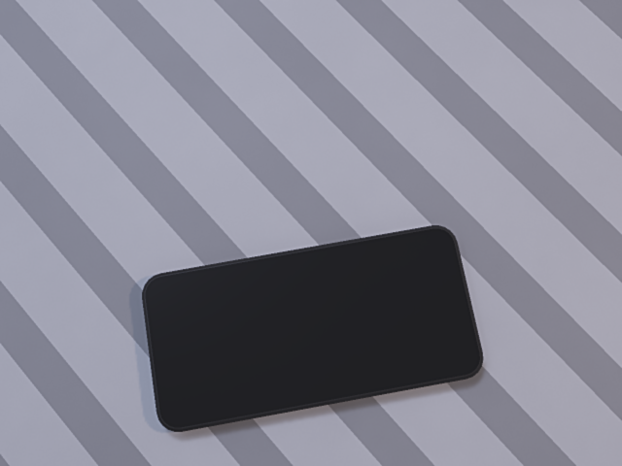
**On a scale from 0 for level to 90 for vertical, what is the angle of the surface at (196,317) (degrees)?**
0

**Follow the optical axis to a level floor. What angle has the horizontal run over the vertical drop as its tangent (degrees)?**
12

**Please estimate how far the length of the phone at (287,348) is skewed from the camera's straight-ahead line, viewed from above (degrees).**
79

